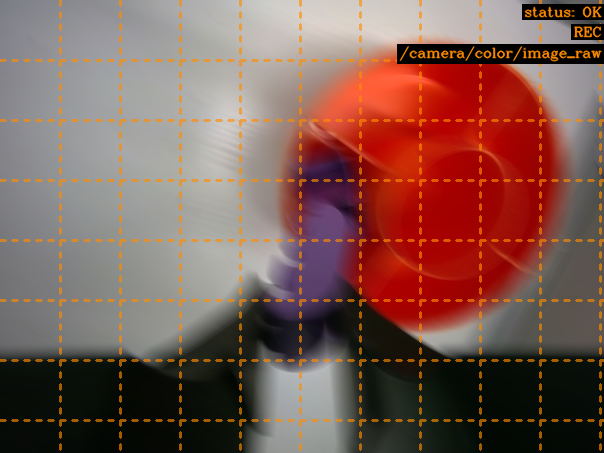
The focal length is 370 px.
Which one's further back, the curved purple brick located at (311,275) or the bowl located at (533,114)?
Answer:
the bowl
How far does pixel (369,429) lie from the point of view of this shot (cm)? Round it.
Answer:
approximately 7 centimeters
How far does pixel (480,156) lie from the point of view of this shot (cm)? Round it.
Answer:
approximately 17 centimeters
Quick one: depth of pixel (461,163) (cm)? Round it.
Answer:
approximately 20 centimeters
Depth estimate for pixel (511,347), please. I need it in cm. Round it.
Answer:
approximately 35 centimeters
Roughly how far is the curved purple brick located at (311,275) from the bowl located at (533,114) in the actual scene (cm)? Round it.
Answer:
approximately 15 centimeters
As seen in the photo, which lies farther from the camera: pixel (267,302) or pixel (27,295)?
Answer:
pixel (27,295)
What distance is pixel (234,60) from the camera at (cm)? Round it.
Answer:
approximately 25 centimeters
